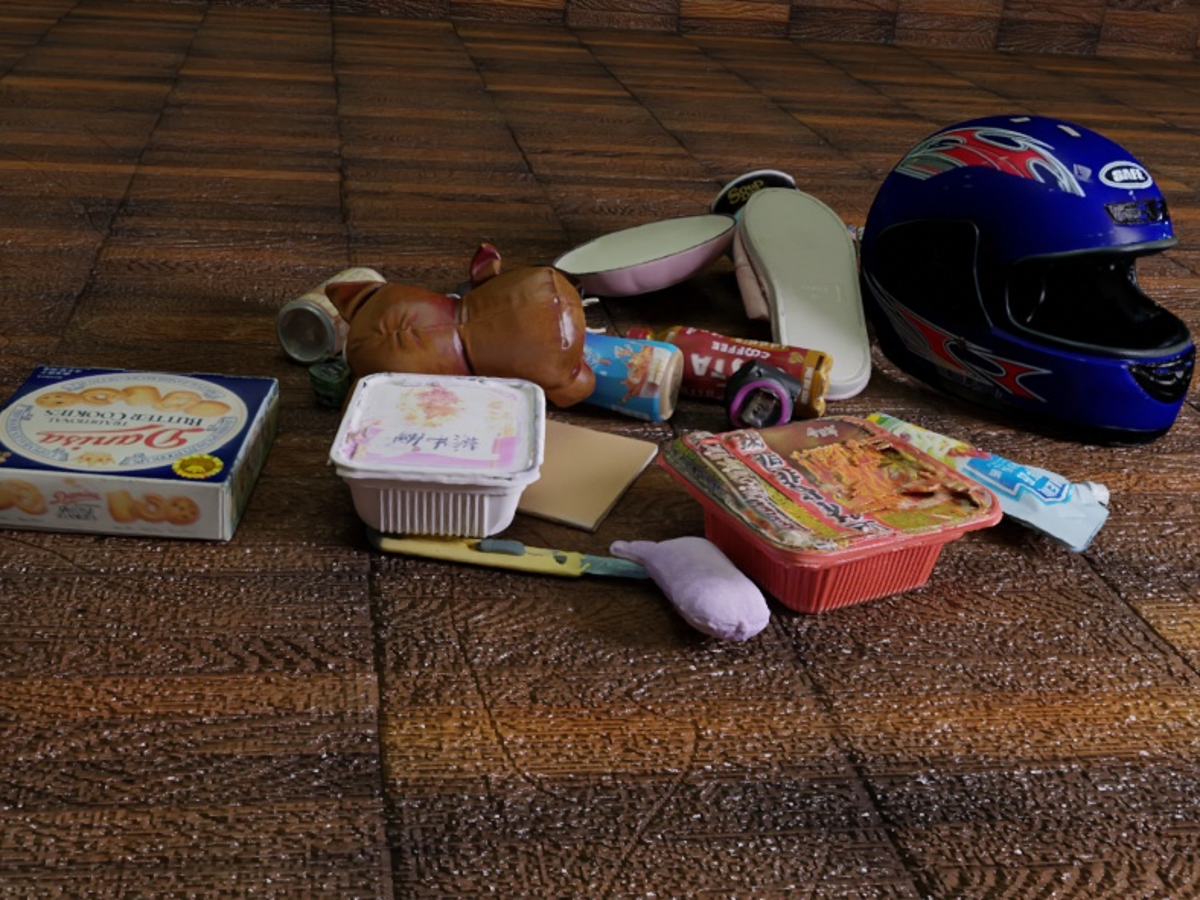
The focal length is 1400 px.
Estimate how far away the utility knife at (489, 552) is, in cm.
91.5
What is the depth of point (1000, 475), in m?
1.033
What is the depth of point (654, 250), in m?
1.393
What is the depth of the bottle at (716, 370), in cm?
118.4
